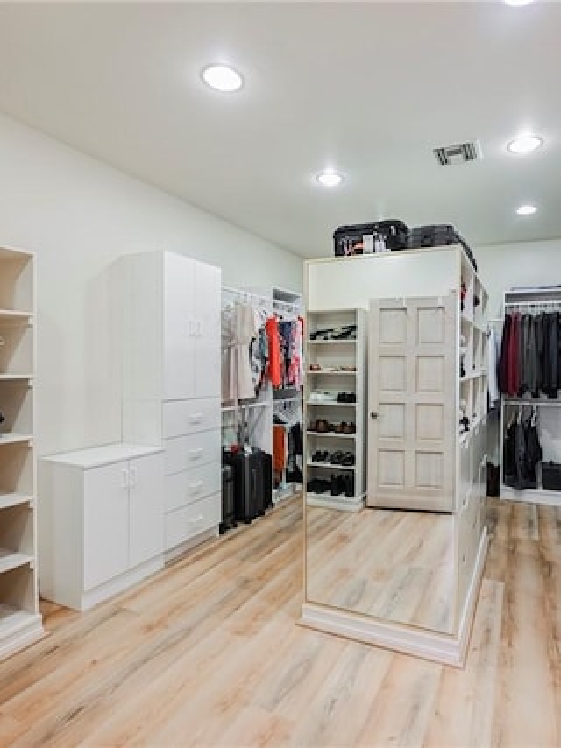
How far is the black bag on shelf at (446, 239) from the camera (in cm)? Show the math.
Endpoints: (407, 236), (475, 258)
True size ≈ 38.7 cm
Apparent size = √((475 - 407)² + (258 - 236)²) = 71 px
Focal length ≈ 450 px
Depth = focal length × true size / apparent size = 450 × 38.7 / 71 = 245.3 cm
